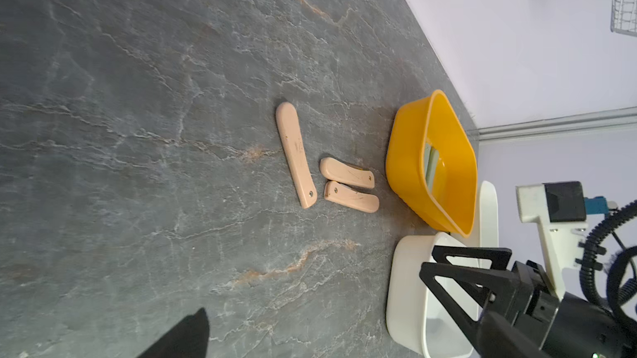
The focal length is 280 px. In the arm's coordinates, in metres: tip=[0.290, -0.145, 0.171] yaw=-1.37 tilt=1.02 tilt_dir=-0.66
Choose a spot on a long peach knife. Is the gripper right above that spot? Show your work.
Long peach knife: pixel (288, 126)
Where the gripper would land: (162, 269)
Error right in the image ≈ 0.096 m
Error up in the image ≈ 0.112 m
Image right, in the arm's axes = (cos(yaw), sin(yaw)) = (cos(-1.37), sin(-1.37)) = (0.199, -0.980)
Image up, in the arm's axes = (-sin(yaw), cos(yaw)) = (0.980, 0.199)
Move = error right * image right + error up * image up = 0.096 * (0.199, -0.980) + 0.112 * (0.980, 0.199) = (0.129, -0.072) m
Goal = tip + move = (0.290, -0.145) + (0.129, -0.072) = (0.419, -0.217) m
Length of the move = sqrt(0.129^2 + (-0.072)^2) = 0.148 m
Lined up (within 0.02 m)? 0.148 >= 0.02, so no
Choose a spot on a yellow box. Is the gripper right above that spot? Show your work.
Yellow box: pixel (426, 120)
Where the gripper would land: (162, 269)
Error right in the image ≈ 0.285 m
Error up in the image ≈ 0.149 m
Image right, in the arm's axes = (cos(yaw), sin(yaw)) = (cos(-1.37), sin(-1.37)) = (0.199, -0.980)
Image up, in the arm's axes = (-sin(yaw), cos(yaw)) = (0.980, 0.199)
Move = error right * image right + error up * image up = 0.285 * (0.199, -0.980) + 0.149 * (0.980, 0.199) = (0.203, -0.250) m
Goal = tip + move = (0.290, -0.145) + (0.203, -0.250) = (0.493, -0.395) m
Length of the move = sqrt(0.203^2 + (-0.250)^2) = 0.322 m
Lined up (within 0.02 m)? 0.322 >= 0.02, so no
